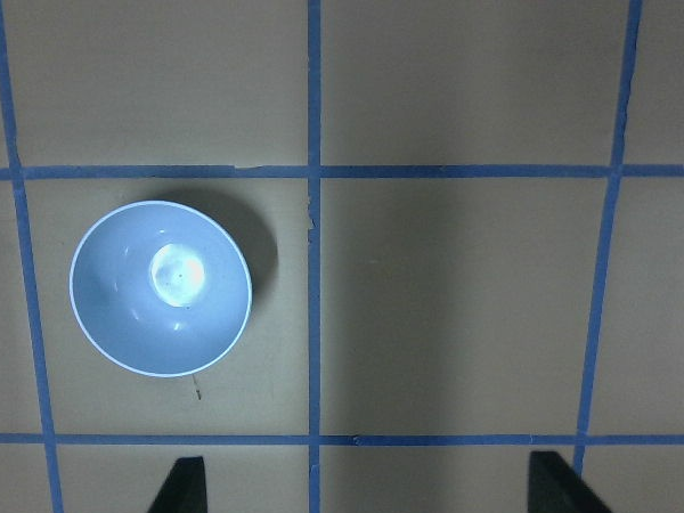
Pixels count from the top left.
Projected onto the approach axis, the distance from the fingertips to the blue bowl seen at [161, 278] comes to 288 millimeters.
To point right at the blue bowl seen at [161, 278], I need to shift 150 millimeters to the left and 22 millimeters up.
